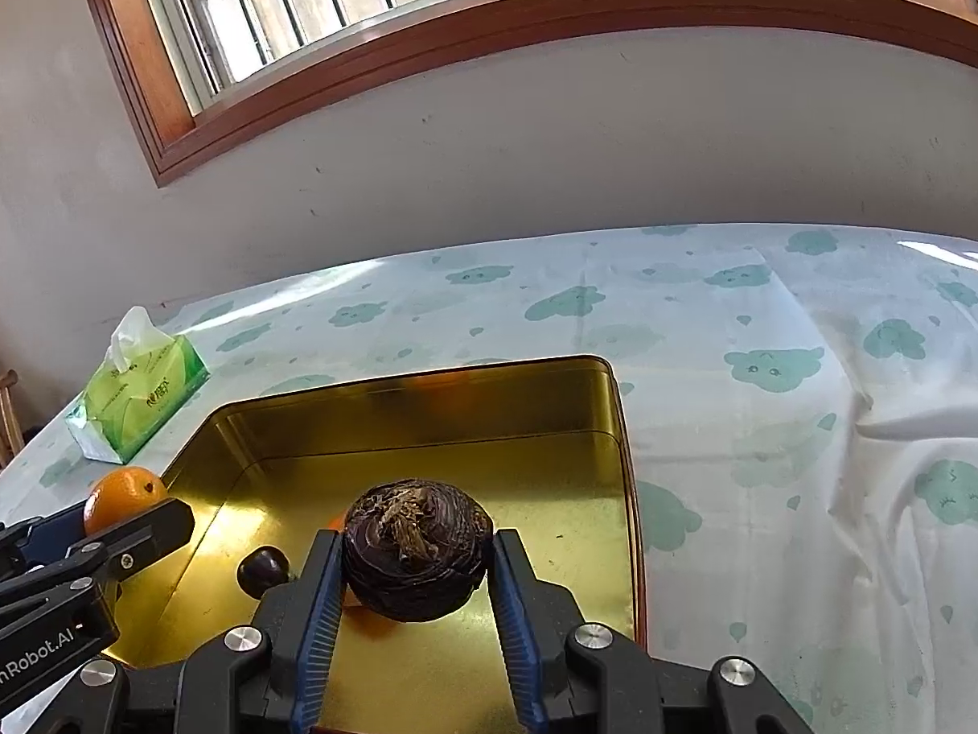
Q1. Look at the large orange at (x=130, y=489): is the dark wrinkled fruit at (x=417, y=540) to its left or its right in the photo?
A. right
B. left
A1. A

Q2. Is the large orange at (x=130, y=489) at a larger or smaller distance from the camera than the dark wrinkled fruit at (x=417, y=540)? Pick farther or closer.
A. closer
B. farther
A2. B

Q3. Does the dark wrinkled fruit at (x=417, y=540) come in narrower than 10 millimeters?
A. No
B. Yes
A3. A

